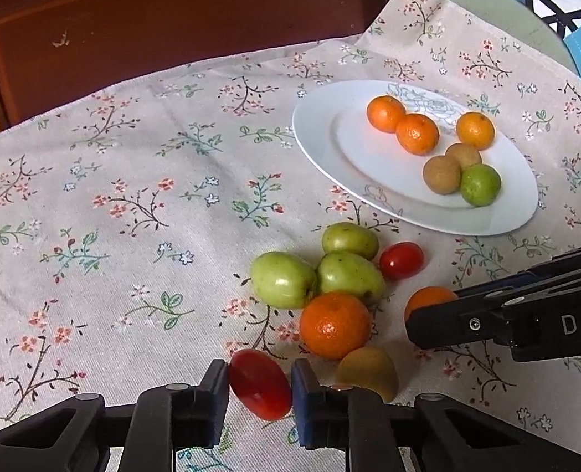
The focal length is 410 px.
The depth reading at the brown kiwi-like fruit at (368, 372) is 16.0 cm.
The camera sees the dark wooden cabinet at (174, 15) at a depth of 32.8 cm.
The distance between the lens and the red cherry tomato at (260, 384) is 14.1 cm.
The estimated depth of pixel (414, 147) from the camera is 30.3 cm.
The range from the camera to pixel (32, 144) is 28.6 cm.
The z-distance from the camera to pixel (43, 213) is 23.9 cm.
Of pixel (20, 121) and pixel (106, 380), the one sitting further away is pixel (20, 121).
